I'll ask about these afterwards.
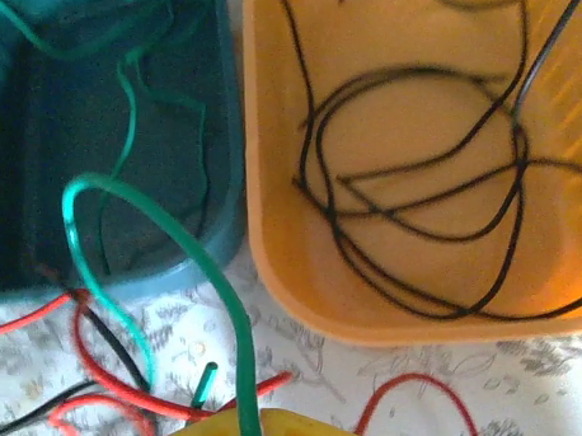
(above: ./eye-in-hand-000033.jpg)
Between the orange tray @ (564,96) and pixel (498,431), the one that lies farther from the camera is the orange tray @ (564,96).
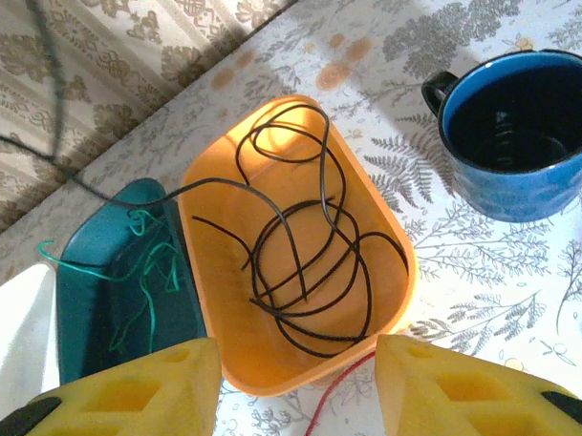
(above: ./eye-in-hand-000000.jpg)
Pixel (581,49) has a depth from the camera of 298 mm.
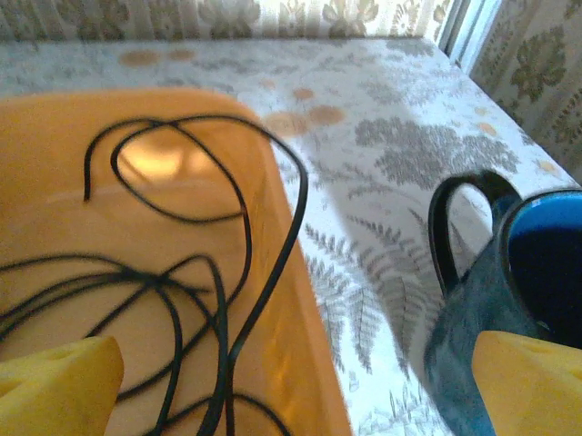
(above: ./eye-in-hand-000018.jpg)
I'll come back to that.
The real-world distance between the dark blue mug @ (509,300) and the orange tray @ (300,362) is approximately 65 mm.
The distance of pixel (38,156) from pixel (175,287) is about 109 mm.
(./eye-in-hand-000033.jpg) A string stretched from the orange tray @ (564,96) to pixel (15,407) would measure 332 mm.
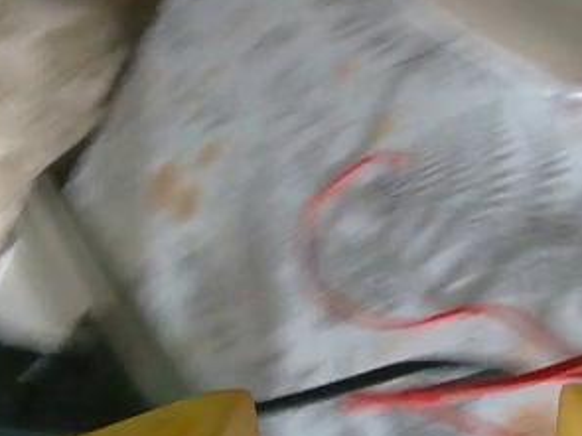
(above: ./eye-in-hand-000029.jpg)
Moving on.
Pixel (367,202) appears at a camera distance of 418 mm.
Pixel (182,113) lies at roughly 593 mm from the camera.
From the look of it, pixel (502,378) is 328 mm from the camera.
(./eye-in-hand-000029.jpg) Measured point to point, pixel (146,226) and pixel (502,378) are 331 mm apart.
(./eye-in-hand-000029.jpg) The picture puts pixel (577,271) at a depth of 312 mm.
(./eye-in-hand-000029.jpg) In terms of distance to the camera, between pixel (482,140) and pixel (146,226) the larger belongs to pixel (146,226).
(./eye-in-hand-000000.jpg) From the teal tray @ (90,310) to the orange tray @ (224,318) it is 202 mm.
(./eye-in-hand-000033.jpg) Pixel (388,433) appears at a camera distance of 230 mm.
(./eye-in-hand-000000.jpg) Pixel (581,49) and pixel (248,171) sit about 315 mm from each other.
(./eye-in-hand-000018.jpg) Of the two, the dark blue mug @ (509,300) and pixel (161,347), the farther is pixel (161,347).
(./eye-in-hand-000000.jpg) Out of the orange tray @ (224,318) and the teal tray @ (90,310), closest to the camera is the orange tray.
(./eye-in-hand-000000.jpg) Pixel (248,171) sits 405 mm from the camera.
